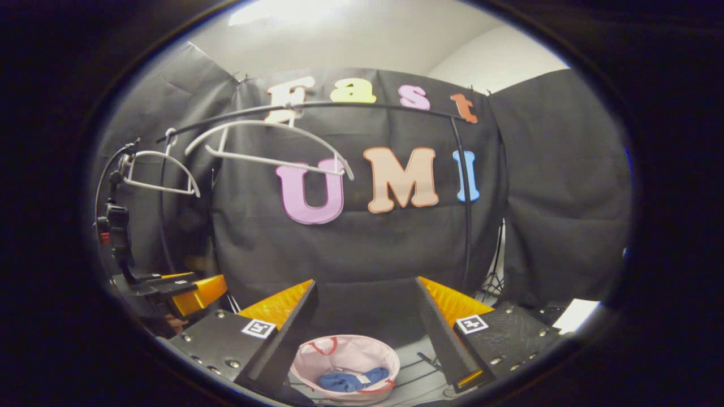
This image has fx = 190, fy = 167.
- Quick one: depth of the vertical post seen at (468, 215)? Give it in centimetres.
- Somewhere near 47.3 centimetres.
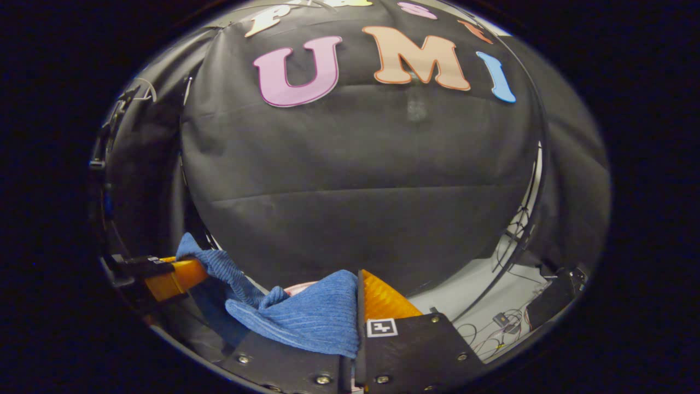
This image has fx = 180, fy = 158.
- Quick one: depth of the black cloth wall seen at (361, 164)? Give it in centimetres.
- Somewhere near 48.4 centimetres.
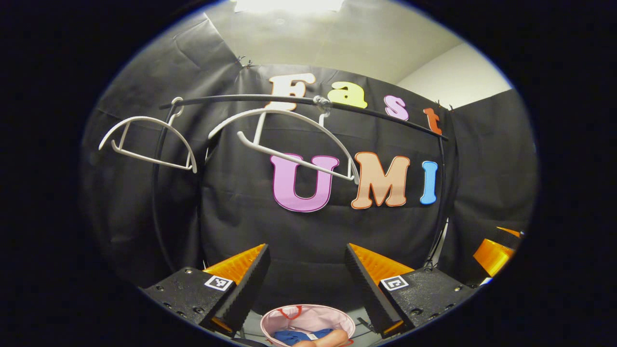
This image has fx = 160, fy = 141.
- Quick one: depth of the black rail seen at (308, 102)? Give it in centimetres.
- Somewhere near 30.2 centimetres.
